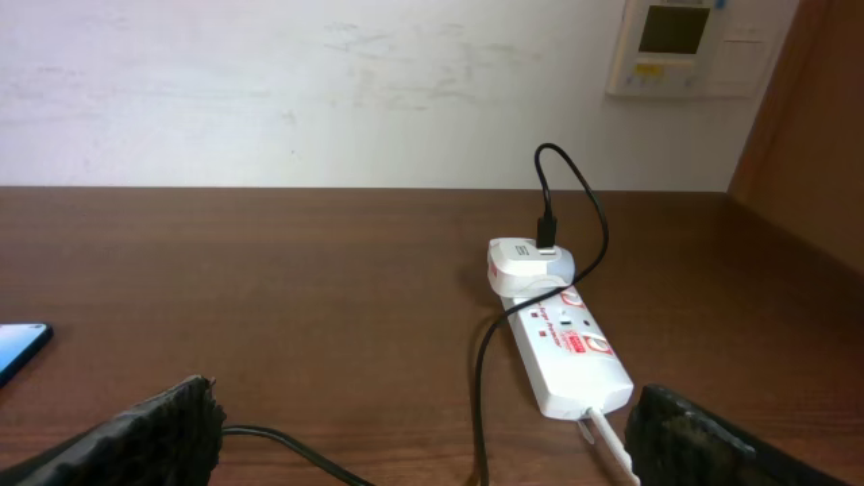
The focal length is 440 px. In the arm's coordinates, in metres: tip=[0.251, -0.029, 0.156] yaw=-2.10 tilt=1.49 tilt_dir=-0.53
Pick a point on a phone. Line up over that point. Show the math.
Phone: at (24, 338)
Going straight down, the gripper lands: below the image
Offset right in the image ≈ -0.297 m
Offset up in the image ≈ 0.179 m
Image right, in the arm's axes = (cos(yaw), sin(yaw)) = (cos(-2.10), sin(-2.10)) = (-0.505, -0.863)
Image up, in the arm's axes = (-sin(yaw), cos(yaw)) = (0.863, -0.505)
Move = offset right · image right + offset up · image up = -0.297 · (-0.505, -0.863) + 0.179 · (0.863, -0.505) = (0.304, 0.166) m
Goal = tip + move = (0.251, -0.029) + (0.304, 0.166) = (0.555, 0.137) m
Distance to move = √(0.304² + 0.166²) = 0.346 m
Lined up to begin with (within 0.02 m)? 0.346 ≥ 0.02, so no
